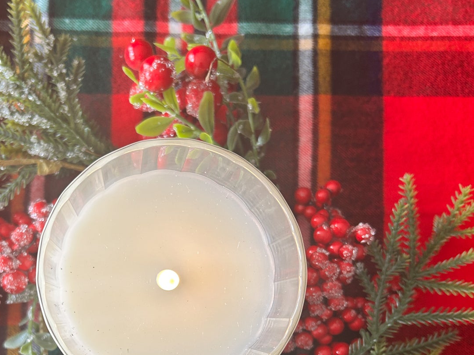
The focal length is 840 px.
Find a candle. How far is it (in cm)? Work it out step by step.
Pixel: (171, 273)
Edge pixels: (41, 258), (304, 286)
Apparent size = √((304 − 41)² + (286 − 258)²) = 264 px
Physical size ≈ 8.5 cm
Depth = focal length × physical size / apparent size = 840 × 8.5 / 264 = 27.0 cm
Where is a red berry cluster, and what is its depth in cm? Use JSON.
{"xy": [326, 288], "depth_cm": 29.4}
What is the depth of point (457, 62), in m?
0.33
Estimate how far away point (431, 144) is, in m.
0.33
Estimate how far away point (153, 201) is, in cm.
27.1
